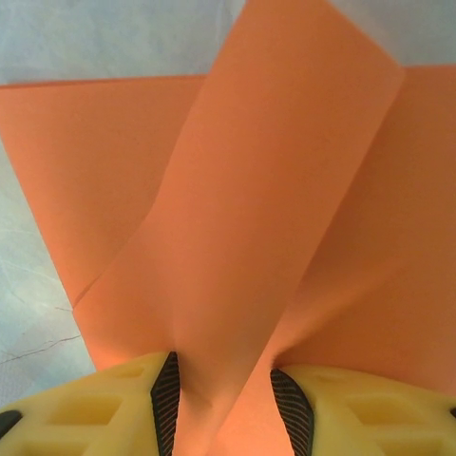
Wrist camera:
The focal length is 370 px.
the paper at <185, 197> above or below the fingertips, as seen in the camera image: Above.
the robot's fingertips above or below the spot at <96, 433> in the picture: Above.
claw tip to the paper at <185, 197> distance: 2in.
